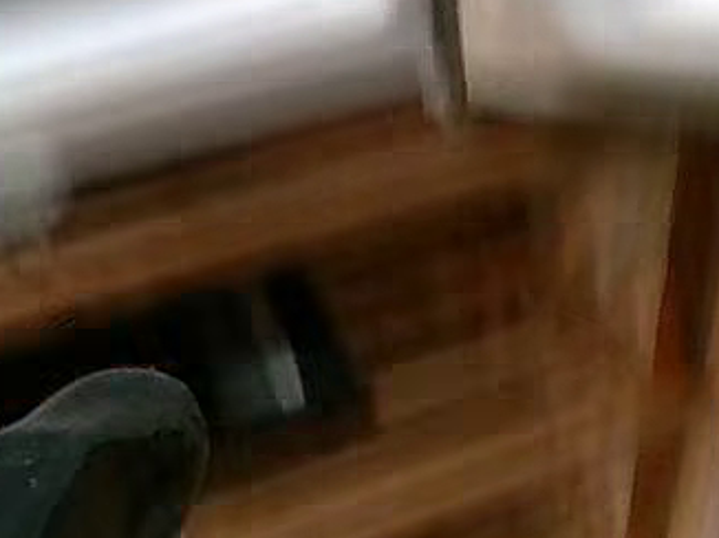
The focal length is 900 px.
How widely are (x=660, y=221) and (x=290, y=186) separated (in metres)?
0.202

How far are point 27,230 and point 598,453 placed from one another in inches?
14.07

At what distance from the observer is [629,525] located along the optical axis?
2.058 ft

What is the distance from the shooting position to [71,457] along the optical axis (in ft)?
0.238

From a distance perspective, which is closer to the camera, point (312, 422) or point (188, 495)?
point (188, 495)

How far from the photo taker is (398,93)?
1.264 feet

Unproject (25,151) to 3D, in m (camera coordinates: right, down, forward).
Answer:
(-0.127, -0.045, 0.351)

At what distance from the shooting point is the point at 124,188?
1.202ft

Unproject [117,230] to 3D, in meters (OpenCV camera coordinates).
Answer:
(-0.093, -0.014, 0.352)

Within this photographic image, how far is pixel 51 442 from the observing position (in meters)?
0.074

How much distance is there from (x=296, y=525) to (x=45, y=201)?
22.6 cm

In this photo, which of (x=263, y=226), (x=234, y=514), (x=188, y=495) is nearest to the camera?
(x=188, y=495)

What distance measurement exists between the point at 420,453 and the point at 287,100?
0.244m

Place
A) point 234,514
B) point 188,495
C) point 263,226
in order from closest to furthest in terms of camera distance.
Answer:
point 188,495, point 263,226, point 234,514

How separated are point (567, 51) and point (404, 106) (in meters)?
0.106

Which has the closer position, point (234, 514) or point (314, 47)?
point (314, 47)

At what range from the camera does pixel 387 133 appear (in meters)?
0.384

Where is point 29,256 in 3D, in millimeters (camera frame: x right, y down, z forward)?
(-124, -4, 346)

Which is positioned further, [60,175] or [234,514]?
[234,514]

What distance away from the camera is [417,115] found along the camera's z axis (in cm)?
38.6

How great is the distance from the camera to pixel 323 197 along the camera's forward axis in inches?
14.38

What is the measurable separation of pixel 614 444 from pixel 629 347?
64 mm

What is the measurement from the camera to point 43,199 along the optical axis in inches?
14.01
